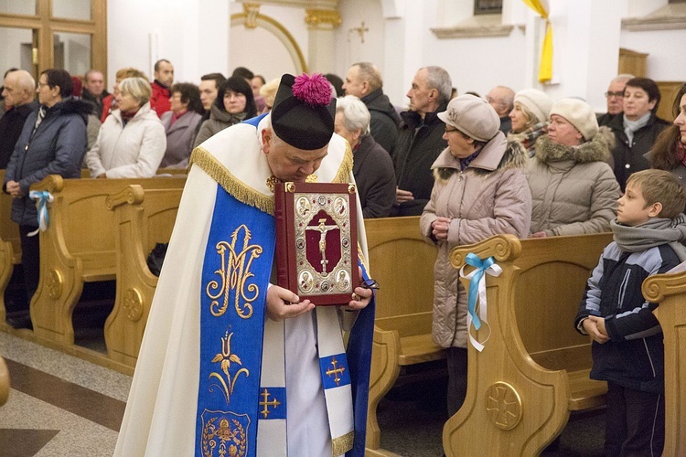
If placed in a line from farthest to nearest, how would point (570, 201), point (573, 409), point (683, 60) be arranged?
point (683, 60), point (570, 201), point (573, 409)

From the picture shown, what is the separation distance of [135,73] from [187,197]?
244 inches

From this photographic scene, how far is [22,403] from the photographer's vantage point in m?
5.06

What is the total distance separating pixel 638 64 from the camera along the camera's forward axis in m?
11.5

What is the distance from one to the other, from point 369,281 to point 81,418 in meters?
2.57

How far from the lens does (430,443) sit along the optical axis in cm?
468

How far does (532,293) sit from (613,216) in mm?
686

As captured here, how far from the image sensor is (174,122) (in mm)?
7832

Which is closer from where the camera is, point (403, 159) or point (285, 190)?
point (285, 190)

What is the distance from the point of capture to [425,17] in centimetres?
1402

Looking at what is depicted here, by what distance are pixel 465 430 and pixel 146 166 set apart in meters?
3.53

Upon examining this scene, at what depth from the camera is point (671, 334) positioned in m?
3.32

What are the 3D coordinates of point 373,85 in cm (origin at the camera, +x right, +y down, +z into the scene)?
(19, -90, 609)

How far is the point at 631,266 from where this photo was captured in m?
3.60

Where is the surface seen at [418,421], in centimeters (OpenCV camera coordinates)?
(39, 100, 502)

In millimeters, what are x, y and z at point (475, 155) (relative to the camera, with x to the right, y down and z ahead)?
(569, -313, 4176)

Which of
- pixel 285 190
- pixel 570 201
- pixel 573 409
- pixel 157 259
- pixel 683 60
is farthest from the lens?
pixel 683 60

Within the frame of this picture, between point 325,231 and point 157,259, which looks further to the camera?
point 157,259

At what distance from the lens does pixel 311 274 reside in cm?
268

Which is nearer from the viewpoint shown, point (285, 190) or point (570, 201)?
point (285, 190)

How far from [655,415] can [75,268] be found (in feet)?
12.8

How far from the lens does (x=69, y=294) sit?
6262 mm

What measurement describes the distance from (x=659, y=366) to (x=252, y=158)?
175 cm
